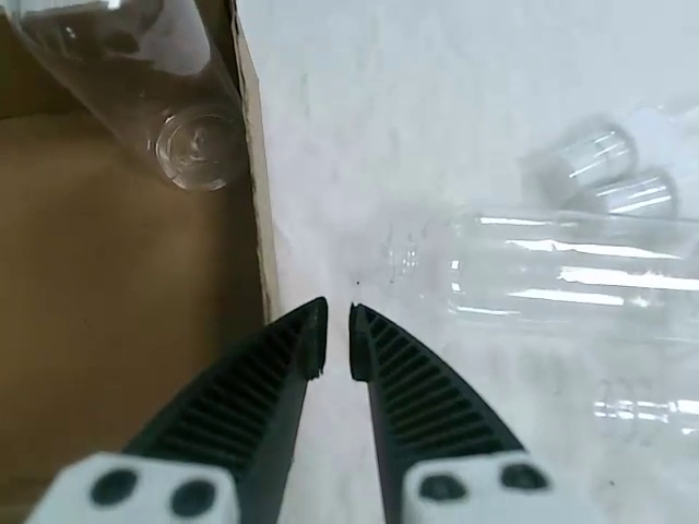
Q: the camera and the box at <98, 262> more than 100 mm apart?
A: Yes.
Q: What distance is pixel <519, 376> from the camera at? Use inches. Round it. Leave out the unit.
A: 7
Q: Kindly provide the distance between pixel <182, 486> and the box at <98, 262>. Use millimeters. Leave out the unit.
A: 149
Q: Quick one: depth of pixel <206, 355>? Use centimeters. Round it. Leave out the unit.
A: 19
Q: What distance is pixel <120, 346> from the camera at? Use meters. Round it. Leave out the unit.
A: 0.19
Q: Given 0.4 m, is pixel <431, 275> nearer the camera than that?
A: Yes.
